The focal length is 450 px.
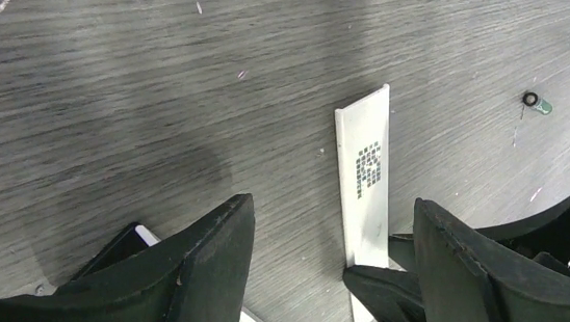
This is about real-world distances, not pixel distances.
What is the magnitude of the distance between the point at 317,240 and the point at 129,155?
0.102m

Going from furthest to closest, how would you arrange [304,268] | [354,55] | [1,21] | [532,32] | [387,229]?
[532,32] → [387,229] → [304,268] → [354,55] → [1,21]

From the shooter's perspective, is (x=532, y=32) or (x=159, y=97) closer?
(x=159, y=97)

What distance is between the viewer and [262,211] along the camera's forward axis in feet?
0.571

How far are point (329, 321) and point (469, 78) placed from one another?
15.4cm

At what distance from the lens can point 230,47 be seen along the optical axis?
13.6cm

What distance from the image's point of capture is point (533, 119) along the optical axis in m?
0.332

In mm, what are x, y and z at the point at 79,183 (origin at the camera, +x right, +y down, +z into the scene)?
(-53, 6, 125)

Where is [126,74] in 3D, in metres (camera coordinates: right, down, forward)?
(-0.040, -0.022, 0.120)

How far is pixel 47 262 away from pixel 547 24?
305 millimetres

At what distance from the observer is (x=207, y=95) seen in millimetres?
138

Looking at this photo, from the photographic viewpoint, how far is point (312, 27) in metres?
0.153

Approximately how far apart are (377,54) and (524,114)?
0.645ft

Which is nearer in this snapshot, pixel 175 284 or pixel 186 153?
pixel 175 284

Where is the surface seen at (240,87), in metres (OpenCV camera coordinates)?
(-0.013, -0.023, 0.145)

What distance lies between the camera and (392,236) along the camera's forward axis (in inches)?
9.67

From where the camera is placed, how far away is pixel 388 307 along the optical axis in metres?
0.211

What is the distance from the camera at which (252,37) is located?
14.0cm

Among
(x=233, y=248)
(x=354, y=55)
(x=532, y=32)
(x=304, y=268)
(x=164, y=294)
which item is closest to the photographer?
(x=164, y=294)

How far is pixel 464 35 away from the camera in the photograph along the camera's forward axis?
217 mm

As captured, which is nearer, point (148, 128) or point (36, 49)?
point (36, 49)

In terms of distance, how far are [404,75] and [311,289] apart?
11.1 centimetres

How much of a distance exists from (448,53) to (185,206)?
147 millimetres
